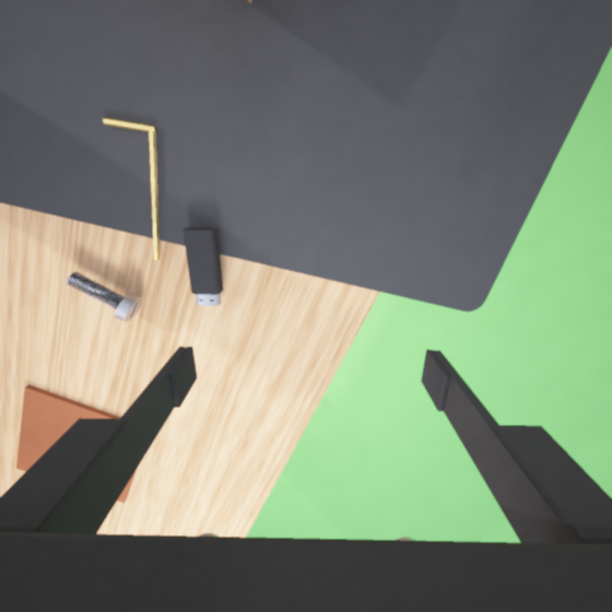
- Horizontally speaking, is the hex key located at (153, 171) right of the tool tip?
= no
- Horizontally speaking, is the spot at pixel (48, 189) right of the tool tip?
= no
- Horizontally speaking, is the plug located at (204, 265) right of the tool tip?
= no
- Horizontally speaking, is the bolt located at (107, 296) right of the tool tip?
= no
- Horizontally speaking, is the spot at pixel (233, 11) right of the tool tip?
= no
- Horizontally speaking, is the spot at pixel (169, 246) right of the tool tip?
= no
